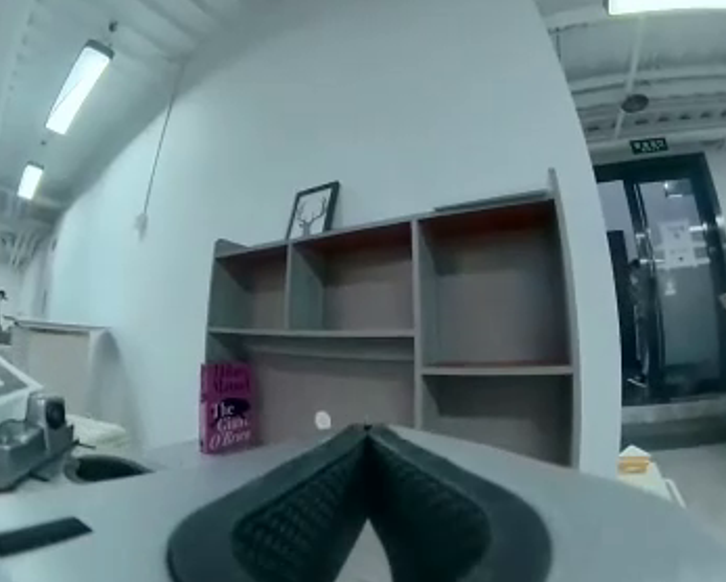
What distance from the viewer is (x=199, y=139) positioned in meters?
1.35

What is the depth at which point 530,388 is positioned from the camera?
0.55 meters

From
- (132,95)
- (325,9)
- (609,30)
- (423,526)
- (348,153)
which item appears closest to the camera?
(423,526)

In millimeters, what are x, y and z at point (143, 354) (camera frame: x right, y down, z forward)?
(-1052, 317, 1337)

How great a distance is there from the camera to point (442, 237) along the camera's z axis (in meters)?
0.66

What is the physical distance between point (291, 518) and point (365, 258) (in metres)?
0.72

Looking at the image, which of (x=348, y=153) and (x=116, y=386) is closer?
(x=348, y=153)

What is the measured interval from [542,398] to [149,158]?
90.01 inches

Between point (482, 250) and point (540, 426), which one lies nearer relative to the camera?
point (540, 426)

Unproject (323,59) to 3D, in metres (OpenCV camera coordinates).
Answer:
(-0.150, -0.846, 0.987)

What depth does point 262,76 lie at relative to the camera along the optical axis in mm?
1167

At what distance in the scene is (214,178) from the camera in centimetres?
120.6

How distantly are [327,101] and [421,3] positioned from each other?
47.0 centimetres

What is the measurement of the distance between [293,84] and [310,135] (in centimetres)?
30.3

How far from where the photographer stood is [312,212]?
0.85 metres

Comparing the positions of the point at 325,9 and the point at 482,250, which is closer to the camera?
the point at 482,250

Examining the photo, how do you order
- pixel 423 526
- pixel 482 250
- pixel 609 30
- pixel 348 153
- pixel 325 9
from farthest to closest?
pixel 609 30 → pixel 325 9 → pixel 348 153 → pixel 482 250 → pixel 423 526

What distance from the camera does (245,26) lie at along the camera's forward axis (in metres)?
1.39

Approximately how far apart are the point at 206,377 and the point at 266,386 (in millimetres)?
178

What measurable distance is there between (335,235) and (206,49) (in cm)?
195.1

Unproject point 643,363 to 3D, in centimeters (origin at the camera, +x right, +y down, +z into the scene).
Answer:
(270.3, 73.8, 242.7)

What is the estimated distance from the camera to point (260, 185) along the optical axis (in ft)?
3.40

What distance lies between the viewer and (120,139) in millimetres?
2219
